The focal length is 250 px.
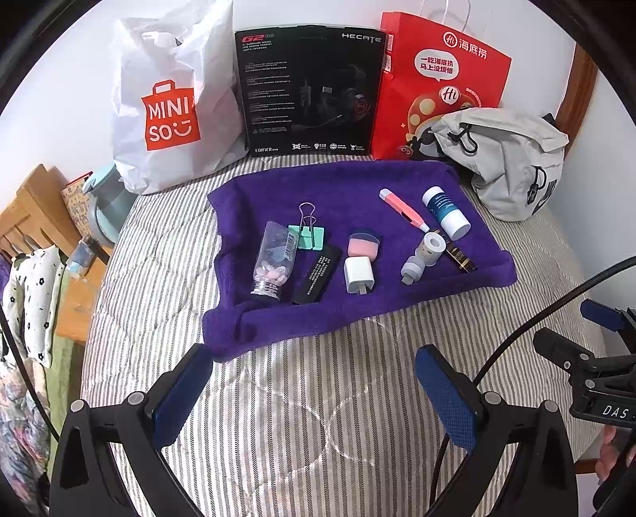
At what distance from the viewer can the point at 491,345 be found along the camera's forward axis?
8.86 inches

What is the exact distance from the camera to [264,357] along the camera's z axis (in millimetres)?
226

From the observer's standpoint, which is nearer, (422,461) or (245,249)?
(422,461)

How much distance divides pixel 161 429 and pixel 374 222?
30.5cm

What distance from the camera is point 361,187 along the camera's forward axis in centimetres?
33.8

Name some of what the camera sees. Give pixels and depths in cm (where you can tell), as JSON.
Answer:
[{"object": "white shopping bag", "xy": [167, 103], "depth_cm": 21.6}, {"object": "red paper bag", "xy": [441, 83]}, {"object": "green binder clip", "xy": [312, 235], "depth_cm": 27.3}, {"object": "pink case", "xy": [363, 242], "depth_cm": 26.6}, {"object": "black bar", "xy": [318, 274], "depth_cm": 25.4}, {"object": "purple towel", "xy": [278, 191], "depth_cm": 31.8}]

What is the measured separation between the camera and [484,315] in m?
0.24

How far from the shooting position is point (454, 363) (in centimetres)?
21.7

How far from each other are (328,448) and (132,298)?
0.29 metres

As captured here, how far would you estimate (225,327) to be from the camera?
0.20 metres

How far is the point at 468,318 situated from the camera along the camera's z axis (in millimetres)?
243

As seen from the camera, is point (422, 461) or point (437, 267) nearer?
point (422, 461)

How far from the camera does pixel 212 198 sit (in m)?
0.29

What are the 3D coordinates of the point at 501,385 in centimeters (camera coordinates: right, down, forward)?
(21.4, 12.6, 19.8)

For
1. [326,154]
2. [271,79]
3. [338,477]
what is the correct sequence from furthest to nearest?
1. [326,154]
2. [271,79]
3. [338,477]

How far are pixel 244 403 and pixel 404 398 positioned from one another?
153 mm

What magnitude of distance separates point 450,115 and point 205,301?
422 mm

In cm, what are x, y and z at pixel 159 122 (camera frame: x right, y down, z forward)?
(-21.2, -21.0, 23.5)
